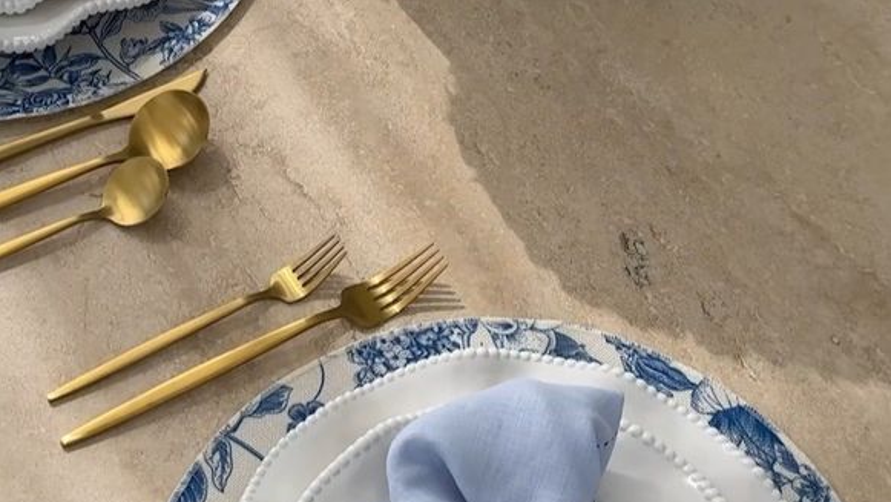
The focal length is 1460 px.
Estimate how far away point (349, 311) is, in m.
0.787
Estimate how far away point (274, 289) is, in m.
0.792
